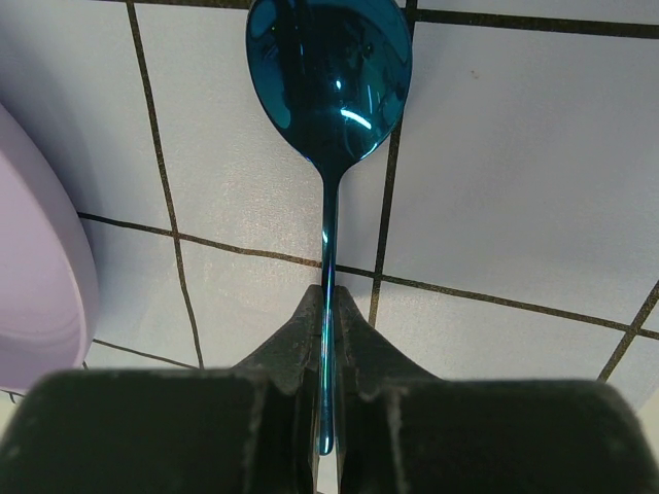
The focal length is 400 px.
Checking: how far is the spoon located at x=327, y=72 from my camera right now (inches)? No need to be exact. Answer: Roughly 4in
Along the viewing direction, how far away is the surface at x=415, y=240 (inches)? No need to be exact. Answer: Roughly 5in
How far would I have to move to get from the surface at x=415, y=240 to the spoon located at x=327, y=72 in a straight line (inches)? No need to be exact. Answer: Roughly 2in
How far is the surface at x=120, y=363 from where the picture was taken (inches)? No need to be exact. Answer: Roughly 9in
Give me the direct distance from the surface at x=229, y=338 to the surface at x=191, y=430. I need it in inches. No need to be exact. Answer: Roughly 6in
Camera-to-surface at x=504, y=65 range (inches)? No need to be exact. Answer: Roughly 4in
